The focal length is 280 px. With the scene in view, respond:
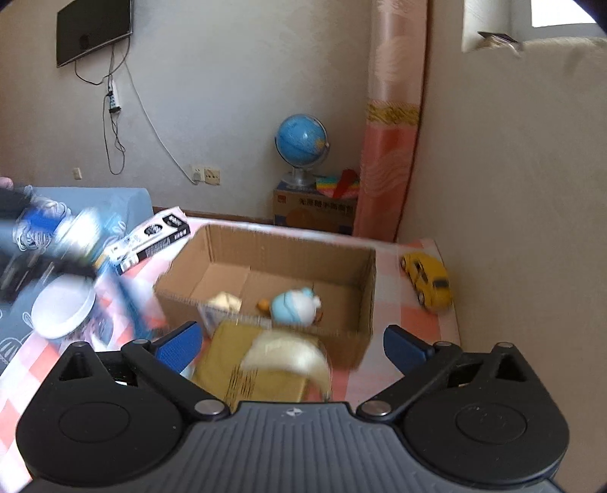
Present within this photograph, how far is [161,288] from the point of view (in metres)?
0.28

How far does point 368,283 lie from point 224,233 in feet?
0.65

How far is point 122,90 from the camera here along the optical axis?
1108mm

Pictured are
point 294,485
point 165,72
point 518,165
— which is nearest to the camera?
point 294,485

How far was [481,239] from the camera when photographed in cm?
29.9

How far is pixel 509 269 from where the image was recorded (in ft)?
0.74

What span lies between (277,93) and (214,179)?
21.41 inches

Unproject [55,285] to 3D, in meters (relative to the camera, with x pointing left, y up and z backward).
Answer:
(0.309, -0.032, -0.266)

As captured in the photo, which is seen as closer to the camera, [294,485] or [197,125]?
[294,485]

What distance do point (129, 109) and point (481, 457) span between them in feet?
5.59

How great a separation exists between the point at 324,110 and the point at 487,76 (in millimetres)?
891

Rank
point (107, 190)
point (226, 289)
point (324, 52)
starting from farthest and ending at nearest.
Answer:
point (324, 52) → point (107, 190) → point (226, 289)

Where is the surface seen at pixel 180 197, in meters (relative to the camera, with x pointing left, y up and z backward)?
(0.641, 0.355, -1.465)

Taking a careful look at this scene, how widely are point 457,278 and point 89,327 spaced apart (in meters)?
0.48

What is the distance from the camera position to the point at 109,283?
37.5 centimetres

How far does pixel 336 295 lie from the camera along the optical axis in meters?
0.36

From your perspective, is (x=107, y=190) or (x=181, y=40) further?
(x=181, y=40)

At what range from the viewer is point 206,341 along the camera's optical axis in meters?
0.30

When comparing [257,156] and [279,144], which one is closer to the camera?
[279,144]

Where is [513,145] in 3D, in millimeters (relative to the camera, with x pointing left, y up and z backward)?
(-239, 126, -221)

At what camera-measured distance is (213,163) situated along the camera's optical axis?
1307 mm

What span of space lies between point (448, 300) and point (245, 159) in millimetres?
1153

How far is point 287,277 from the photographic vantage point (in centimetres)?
38.5
